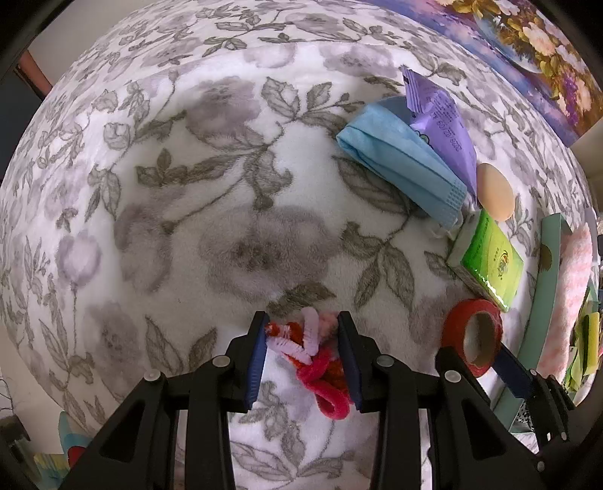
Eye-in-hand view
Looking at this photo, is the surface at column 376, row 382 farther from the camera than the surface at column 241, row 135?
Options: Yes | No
No

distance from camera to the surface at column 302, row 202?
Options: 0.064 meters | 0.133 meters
0.133 meters

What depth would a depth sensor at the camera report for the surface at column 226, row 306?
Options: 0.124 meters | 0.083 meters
0.124 meters

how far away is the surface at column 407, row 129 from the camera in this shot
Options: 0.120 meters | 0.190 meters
0.120 meters

